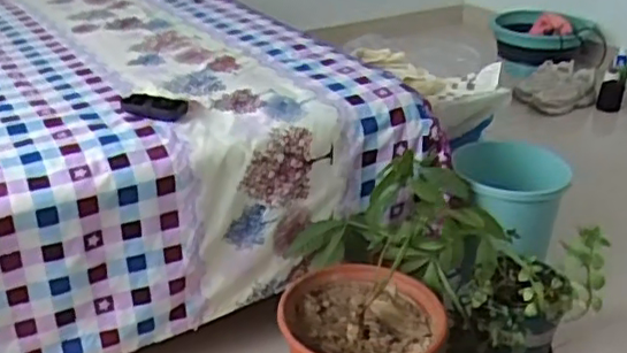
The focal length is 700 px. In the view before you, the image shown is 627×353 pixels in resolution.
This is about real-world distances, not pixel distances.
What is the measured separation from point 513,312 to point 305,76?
0.539m

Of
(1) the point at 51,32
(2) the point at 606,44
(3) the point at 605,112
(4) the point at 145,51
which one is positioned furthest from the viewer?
(2) the point at 606,44

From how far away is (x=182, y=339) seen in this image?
45.29 inches

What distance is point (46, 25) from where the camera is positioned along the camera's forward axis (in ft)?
5.161

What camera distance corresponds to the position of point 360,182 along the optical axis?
3.959ft

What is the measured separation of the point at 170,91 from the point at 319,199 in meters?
0.316

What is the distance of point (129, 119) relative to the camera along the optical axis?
3.532 feet

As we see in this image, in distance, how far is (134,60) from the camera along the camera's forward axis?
1355mm

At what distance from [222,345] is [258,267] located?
153mm

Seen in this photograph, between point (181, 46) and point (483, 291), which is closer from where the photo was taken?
point (483, 291)

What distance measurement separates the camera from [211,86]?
3.995 ft

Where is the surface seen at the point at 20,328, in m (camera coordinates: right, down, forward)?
(-0.429, 0.222, 0.979)

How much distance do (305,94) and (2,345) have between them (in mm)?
632

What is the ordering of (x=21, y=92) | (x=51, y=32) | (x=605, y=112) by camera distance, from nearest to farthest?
(x=21, y=92), (x=51, y=32), (x=605, y=112)

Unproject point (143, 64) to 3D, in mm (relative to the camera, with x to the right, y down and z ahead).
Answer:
(-331, -217, 1331)

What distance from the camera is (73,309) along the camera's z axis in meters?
1.007

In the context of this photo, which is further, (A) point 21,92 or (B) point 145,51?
(B) point 145,51

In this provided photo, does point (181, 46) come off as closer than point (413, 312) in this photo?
No

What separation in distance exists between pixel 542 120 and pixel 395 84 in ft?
3.868

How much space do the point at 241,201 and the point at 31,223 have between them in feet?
1.051

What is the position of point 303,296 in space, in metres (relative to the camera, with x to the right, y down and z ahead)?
(-0.019, 0.201, 1.165)

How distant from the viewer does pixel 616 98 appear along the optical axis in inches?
95.76

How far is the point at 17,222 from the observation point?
2.987 feet
